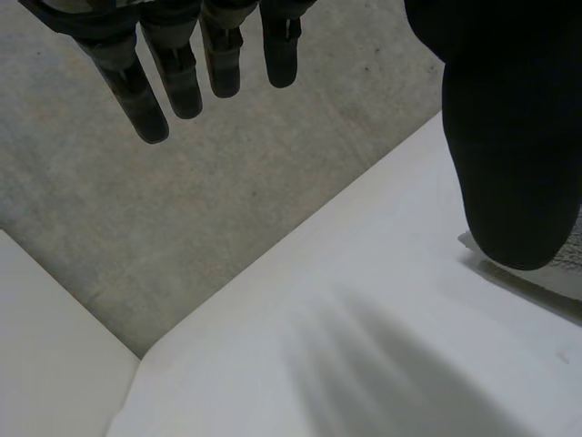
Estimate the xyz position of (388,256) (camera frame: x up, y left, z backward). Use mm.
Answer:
(-36, -99, -366)

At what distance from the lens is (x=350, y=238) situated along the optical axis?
471 millimetres

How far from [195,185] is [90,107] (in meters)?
0.21

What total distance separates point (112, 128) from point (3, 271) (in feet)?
0.90

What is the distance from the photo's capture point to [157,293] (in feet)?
2.15

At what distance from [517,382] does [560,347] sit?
0.03 meters

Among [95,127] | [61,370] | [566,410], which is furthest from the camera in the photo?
[95,127]

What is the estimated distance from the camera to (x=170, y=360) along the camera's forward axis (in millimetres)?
538

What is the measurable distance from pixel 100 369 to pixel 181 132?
1.311 ft

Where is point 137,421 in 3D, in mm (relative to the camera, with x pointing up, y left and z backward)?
(-247, 190, -436)

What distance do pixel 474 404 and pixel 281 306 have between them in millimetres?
271

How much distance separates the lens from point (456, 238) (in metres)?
0.32

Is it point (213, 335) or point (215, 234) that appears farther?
point (215, 234)

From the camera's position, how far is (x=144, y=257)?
2.095ft

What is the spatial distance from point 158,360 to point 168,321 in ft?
0.33

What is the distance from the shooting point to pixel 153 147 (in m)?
0.61

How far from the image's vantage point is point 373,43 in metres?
0.66

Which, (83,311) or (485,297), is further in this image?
(83,311)

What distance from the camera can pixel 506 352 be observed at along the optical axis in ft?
0.66

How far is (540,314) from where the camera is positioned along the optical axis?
0.21 meters

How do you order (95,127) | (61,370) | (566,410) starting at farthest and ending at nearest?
(95,127) > (61,370) > (566,410)

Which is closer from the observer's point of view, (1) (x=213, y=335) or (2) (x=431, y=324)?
(2) (x=431, y=324)

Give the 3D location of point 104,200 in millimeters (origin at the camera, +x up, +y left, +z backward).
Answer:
(36, 322, -609)
